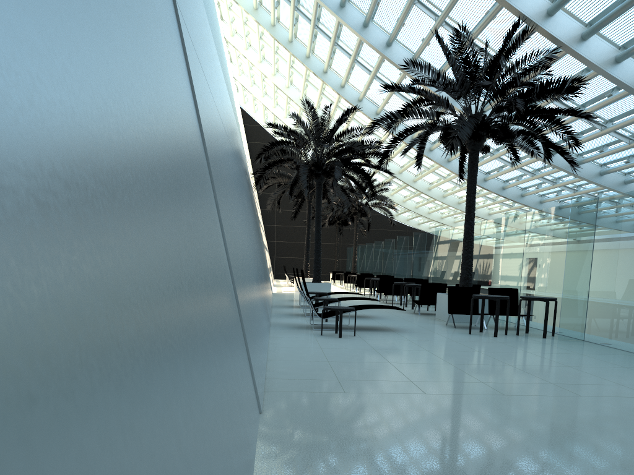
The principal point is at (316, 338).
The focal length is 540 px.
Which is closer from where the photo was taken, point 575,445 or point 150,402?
point 150,402

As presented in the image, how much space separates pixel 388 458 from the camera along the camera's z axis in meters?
3.57

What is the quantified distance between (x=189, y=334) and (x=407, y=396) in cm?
359

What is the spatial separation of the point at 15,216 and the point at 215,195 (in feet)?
11.8

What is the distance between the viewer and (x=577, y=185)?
22.0m

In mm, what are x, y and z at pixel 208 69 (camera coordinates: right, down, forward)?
(-1366, -3396, 6826)

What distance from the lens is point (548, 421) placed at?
15.0 feet

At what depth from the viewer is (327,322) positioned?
469 inches

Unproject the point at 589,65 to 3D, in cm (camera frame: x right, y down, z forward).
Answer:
(629, -629, 1245)

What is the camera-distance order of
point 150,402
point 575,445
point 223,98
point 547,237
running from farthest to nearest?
point 547,237
point 223,98
point 575,445
point 150,402

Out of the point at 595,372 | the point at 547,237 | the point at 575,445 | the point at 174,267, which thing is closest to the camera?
the point at 174,267

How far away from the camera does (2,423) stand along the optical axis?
672 mm

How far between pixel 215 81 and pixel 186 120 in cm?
539

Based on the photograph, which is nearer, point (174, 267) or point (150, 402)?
point (150, 402)

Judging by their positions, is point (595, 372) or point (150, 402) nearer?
point (150, 402)

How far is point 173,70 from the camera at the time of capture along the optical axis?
3.20 metres

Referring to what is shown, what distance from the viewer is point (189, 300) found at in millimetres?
2202

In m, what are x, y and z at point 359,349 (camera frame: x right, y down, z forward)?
(0.65, 0.17, 8.24)

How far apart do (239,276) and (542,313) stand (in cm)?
882

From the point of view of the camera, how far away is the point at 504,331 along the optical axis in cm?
1141

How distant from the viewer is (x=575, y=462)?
11.9ft

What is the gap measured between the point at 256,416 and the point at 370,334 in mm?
6046

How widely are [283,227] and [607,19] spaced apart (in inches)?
1282
